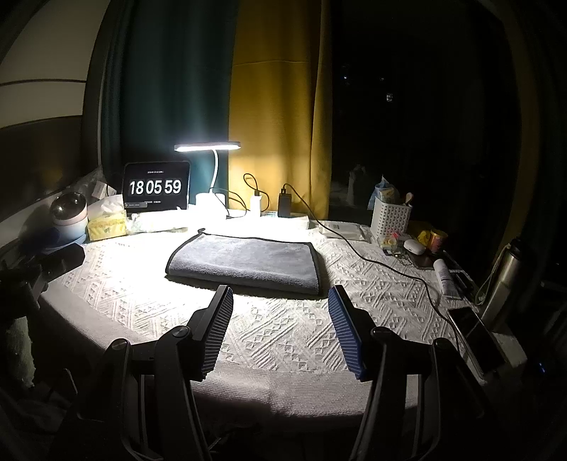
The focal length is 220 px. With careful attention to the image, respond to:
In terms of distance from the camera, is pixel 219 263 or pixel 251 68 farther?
pixel 251 68

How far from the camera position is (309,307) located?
34.3cm

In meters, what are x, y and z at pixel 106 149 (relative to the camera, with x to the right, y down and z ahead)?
(-0.636, -0.302, 0.563)

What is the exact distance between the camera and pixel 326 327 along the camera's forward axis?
0.988 ft

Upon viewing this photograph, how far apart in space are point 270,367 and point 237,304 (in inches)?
5.07

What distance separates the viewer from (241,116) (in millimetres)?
583

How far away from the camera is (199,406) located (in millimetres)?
170

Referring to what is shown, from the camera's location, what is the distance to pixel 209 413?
6.45 inches

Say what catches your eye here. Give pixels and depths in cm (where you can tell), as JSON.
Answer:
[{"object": "white basket", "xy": [390, 216], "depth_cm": 56.8}, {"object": "phone", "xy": [474, 336]}, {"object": "steel bottle", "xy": [503, 280]}]

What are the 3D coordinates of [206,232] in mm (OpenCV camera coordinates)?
(-202, 0, 565)

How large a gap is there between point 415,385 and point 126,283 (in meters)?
0.502

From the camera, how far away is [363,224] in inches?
28.04

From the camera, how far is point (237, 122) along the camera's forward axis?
0.595 metres

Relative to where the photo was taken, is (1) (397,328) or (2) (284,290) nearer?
(1) (397,328)

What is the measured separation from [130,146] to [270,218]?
1.955 ft

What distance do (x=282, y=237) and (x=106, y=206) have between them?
19.72 inches

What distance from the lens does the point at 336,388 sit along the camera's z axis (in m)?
0.205
